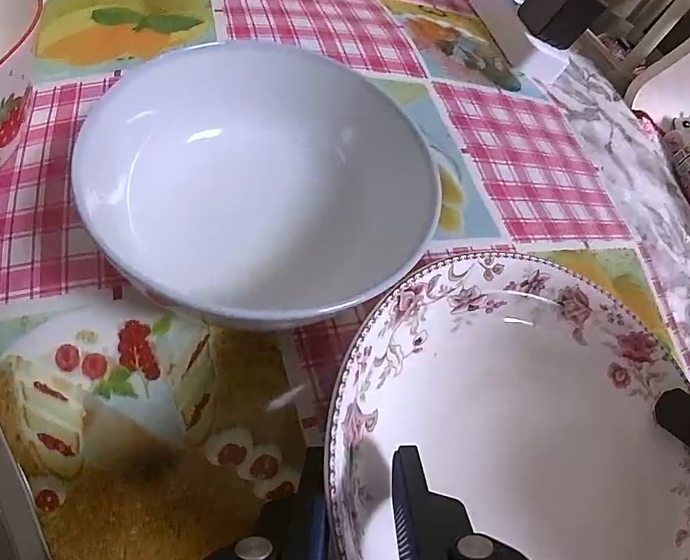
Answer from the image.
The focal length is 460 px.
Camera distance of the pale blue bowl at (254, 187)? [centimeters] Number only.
17.4
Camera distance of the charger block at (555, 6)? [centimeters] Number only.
29.3
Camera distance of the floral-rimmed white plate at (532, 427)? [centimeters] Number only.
16.7
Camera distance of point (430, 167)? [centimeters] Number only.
15.2
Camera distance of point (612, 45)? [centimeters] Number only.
54.4
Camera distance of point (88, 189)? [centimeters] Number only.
11.5
